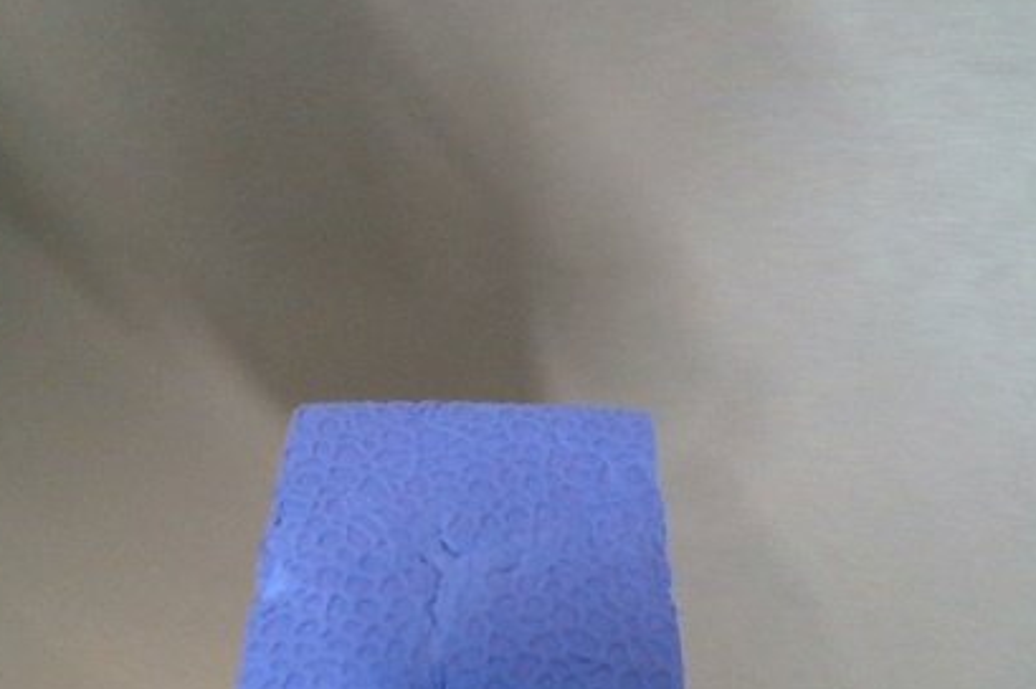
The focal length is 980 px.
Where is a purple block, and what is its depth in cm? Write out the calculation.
Pixel: (459, 672)
Opposite edges: (244, 661), (680, 661)
Span in pixels = 680 - 244 = 436 px
Real span: about 5.6 cm
Distance from the camera = focal length * real span / span in pixels = 980 * 5.6 / 436 = 12.6 cm
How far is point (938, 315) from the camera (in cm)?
21.7
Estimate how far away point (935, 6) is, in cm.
19.4
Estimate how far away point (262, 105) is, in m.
0.224
